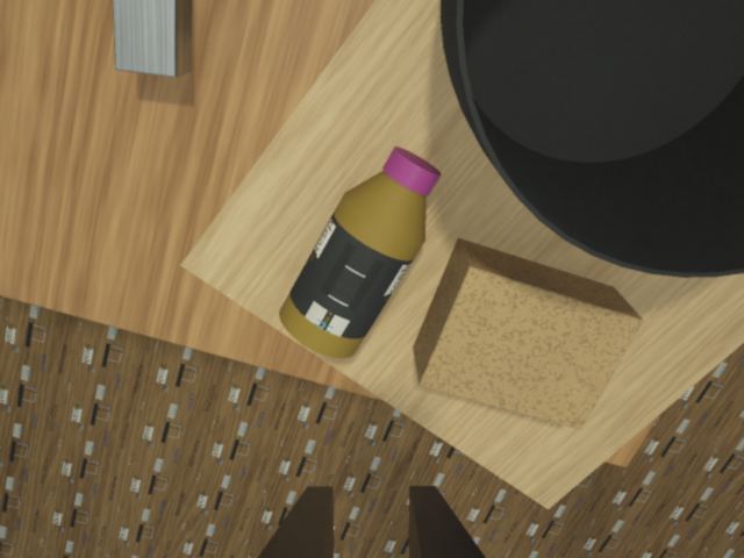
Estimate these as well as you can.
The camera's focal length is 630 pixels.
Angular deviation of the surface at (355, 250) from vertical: 69°
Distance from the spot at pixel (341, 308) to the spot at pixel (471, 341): 7.9 centimeters
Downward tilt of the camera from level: 66°
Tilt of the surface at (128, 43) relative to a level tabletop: 0°
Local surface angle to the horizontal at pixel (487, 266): 89°
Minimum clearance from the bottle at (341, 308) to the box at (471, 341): 2.5 centimeters
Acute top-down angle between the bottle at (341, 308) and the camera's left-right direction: 61°
